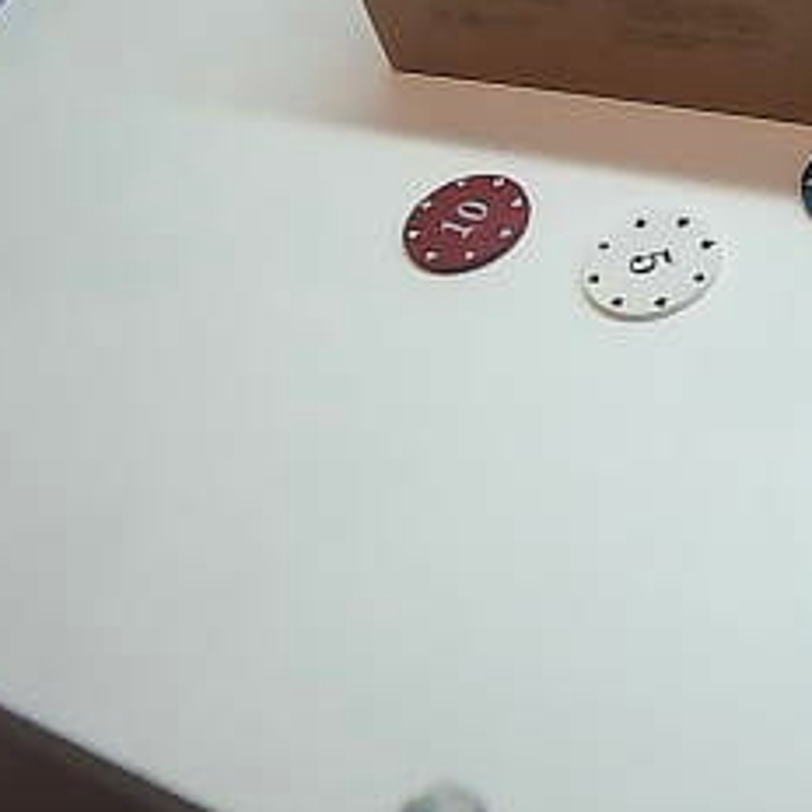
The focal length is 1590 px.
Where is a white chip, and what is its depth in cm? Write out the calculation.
Location: (659, 260)
Opposite edges: (586, 266), (719, 266)
Size in pixels = 719 − 586 = 133 px
Real size ≈ 3.7 cm
Depth = focal length × real size / size in pixels = 1590 × 3.7 / 133 = 44.2 cm
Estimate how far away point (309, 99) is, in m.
0.53
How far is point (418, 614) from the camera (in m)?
0.37
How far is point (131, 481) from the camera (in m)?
0.43
